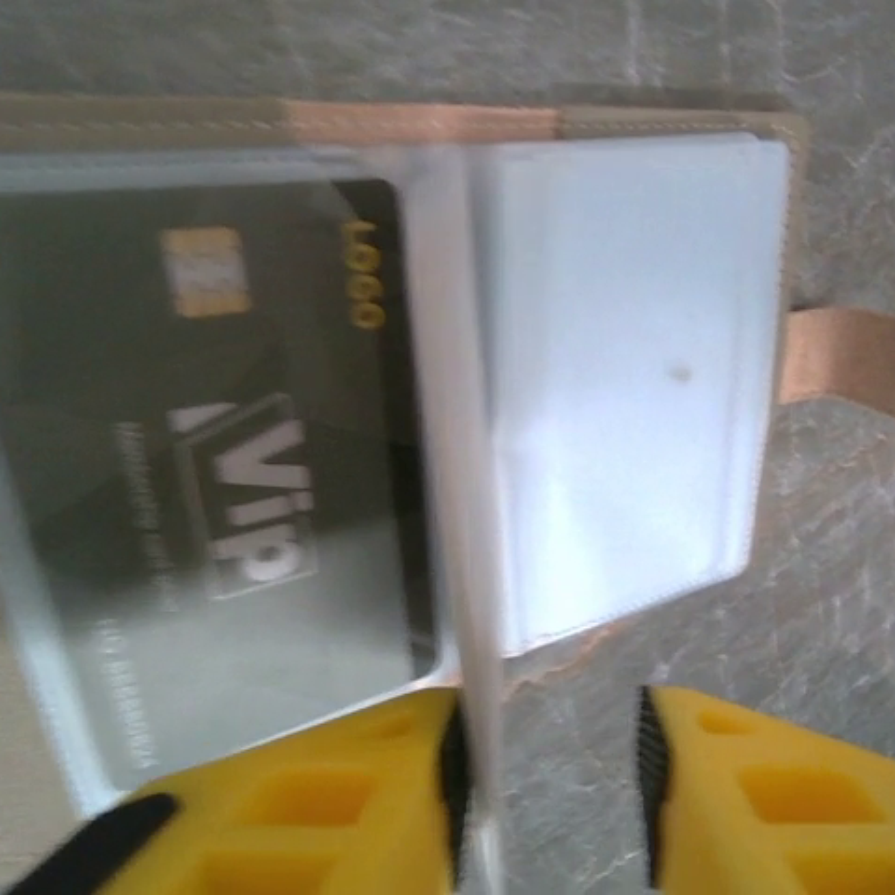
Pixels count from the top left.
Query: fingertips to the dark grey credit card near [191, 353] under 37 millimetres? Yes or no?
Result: no
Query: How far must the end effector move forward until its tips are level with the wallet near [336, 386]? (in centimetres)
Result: 3.1
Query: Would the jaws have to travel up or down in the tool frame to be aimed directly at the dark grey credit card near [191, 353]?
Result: up
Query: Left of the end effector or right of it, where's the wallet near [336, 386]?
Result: left
